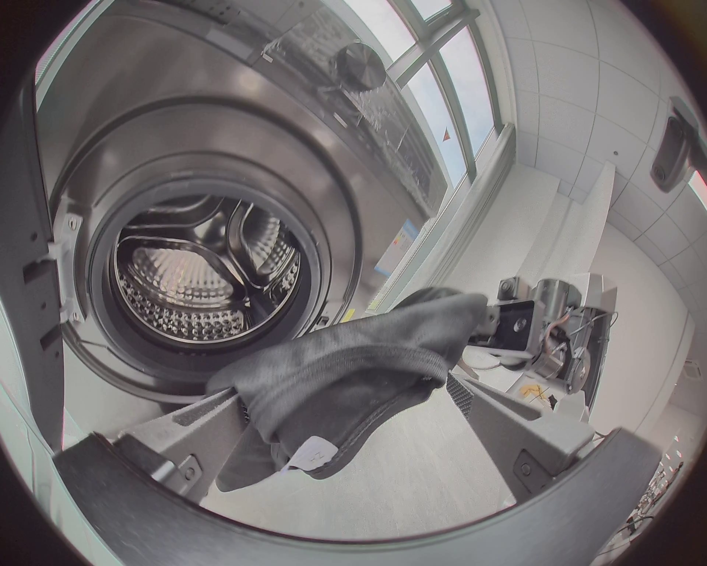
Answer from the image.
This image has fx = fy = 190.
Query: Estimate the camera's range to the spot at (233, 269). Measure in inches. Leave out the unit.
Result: 19.1
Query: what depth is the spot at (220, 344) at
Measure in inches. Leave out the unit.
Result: 12.6
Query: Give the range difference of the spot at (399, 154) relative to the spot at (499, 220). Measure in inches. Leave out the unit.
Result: -67.4
